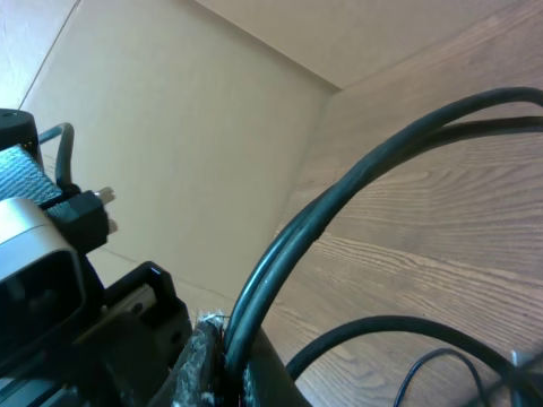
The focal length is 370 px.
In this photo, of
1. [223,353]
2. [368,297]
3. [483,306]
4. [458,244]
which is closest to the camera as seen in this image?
[223,353]

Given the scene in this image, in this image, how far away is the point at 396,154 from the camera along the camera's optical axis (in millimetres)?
86

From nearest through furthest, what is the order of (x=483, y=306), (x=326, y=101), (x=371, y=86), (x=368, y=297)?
(x=483, y=306), (x=368, y=297), (x=371, y=86), (x=326, y=101)

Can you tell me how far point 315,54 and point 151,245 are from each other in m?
0.59

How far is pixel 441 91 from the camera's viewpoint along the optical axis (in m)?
0.60

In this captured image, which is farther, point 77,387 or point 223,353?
point 77,387

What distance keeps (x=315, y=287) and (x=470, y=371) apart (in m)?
0.33

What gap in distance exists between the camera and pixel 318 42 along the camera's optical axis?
80.7 cm

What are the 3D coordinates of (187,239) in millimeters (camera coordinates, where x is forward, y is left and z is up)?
(896, 210, -88)

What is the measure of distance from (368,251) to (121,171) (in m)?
0.59

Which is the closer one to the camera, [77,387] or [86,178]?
[77,387]

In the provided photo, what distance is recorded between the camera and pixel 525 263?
0.38 metres

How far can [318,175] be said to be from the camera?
87.3cm

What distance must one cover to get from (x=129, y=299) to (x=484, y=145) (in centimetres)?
47.5

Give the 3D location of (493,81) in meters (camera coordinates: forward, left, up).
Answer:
(0.511, -0.294, 0.162)

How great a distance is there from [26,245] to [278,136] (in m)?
0.92

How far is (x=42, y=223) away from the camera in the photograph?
0.300 feet

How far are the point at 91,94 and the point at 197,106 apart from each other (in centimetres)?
25.3

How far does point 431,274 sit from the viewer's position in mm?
468

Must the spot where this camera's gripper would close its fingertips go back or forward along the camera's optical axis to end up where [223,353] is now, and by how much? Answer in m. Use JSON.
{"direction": "back", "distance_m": 0.020}

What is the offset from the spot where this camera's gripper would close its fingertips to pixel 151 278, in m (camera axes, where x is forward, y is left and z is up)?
(0.071, 0.047, 0.000)

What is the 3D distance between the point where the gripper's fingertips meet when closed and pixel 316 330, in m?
0.57

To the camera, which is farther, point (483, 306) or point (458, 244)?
point (458, 244)

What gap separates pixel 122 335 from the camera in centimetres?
13.6

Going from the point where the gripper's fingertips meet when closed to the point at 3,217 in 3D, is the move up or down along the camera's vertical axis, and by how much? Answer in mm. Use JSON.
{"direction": "up", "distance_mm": 31}

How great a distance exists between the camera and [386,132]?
27.22 inches

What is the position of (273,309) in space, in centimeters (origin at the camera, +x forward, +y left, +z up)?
(80.0, -0.2, -22.9)
